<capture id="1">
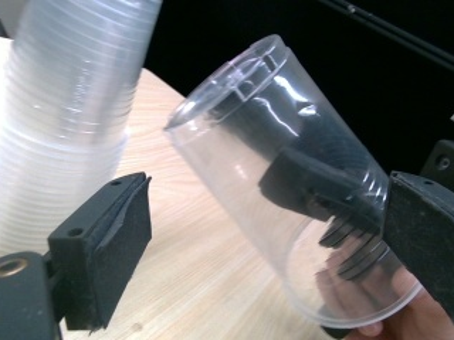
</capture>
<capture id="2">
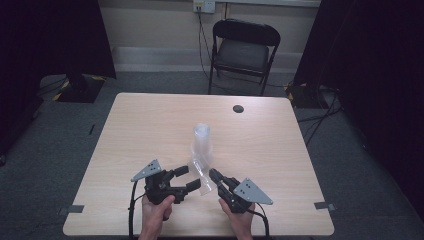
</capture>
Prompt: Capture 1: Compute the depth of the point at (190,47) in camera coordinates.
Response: 1.13 meters

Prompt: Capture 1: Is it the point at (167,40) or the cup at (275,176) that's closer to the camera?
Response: the cup at (275,176)

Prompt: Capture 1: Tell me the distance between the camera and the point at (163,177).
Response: 0.35 meters

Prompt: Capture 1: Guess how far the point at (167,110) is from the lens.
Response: 0.54 meters

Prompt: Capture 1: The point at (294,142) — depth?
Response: 0.12 meters

